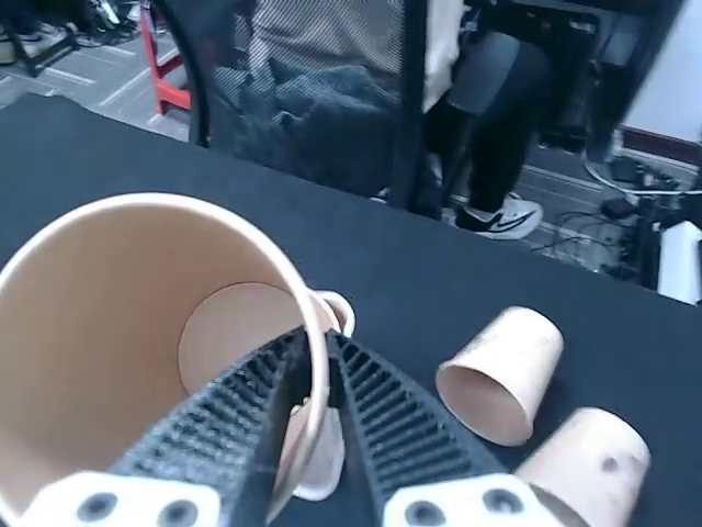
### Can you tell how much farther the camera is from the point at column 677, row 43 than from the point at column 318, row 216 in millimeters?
871mm

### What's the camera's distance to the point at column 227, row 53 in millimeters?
836mm

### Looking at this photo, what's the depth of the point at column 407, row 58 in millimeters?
704mm

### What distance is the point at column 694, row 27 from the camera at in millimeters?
1360mm

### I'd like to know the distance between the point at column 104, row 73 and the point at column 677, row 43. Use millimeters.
1921mm

